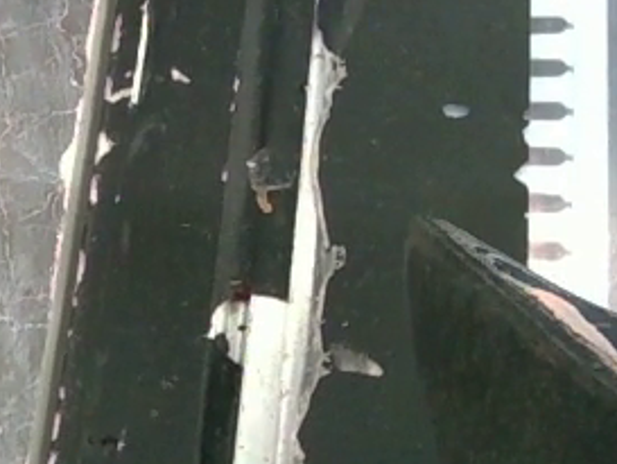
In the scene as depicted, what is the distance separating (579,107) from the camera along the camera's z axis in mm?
235

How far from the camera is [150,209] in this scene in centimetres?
25.5

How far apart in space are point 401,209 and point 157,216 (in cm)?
6.3

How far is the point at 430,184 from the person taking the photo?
0.236 meters

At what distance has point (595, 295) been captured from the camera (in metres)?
0.226

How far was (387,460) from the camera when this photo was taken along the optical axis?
225 mm

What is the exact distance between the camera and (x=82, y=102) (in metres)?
0.268

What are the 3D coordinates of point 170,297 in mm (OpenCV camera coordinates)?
(-35, 16, 248)

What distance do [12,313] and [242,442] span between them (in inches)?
2.85

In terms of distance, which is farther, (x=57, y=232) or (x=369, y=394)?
(x=57, y=232)

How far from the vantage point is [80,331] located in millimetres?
252

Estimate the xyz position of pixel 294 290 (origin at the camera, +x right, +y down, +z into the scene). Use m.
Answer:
(-0.004, 0.014, 0.239)

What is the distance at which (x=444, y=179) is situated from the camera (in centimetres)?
23.6

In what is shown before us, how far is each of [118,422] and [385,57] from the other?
0.112 meters

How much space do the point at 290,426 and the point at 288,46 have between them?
9.6 cm

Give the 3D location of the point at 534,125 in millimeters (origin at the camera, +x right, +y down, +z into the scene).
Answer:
(51, -25, 235)

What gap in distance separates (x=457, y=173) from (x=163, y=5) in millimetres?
95

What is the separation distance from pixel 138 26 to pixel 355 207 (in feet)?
0.272

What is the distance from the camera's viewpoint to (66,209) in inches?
10.28
